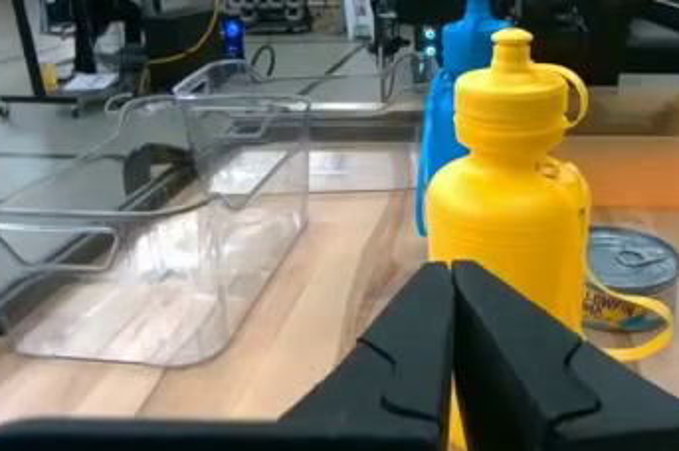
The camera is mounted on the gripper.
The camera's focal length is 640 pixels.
The horizontal offset in the image from the tool tip to the yellow bottle is 3.5 cm to the right.
The estimated depth of the yellow bottle from the camera is 26.0 cm.
